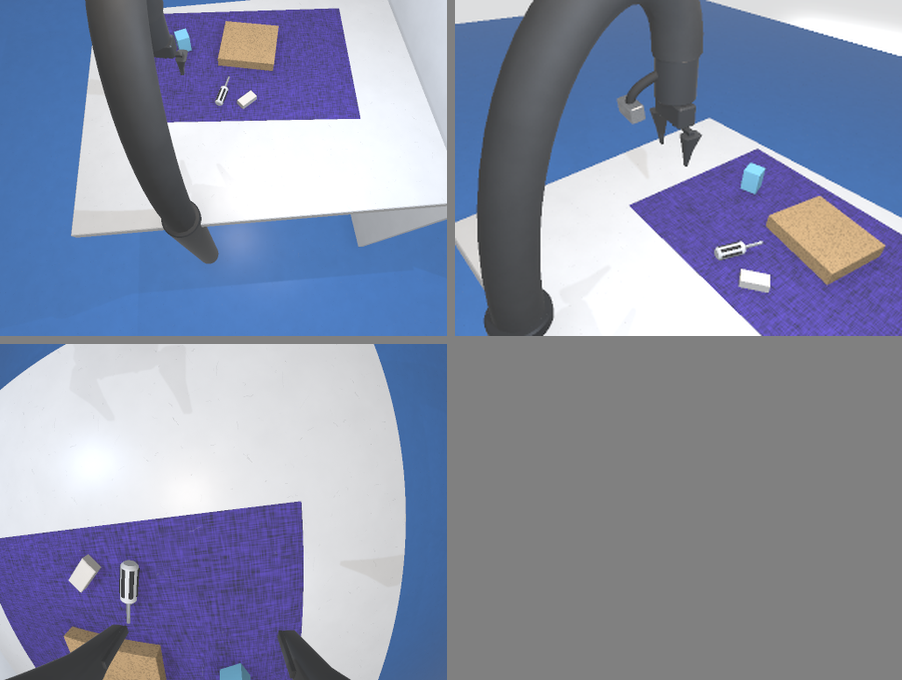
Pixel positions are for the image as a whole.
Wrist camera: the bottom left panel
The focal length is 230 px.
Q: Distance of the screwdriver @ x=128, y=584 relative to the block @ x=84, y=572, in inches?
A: ~2.6 in
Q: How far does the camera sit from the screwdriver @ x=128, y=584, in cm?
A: ~24.4 cm
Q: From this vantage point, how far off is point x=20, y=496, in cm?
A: ~24.8 cm
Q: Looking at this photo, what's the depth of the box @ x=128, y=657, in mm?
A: ~259 mm
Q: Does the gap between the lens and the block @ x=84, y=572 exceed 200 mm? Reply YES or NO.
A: YES
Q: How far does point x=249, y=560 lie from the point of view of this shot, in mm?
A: ~260 mm
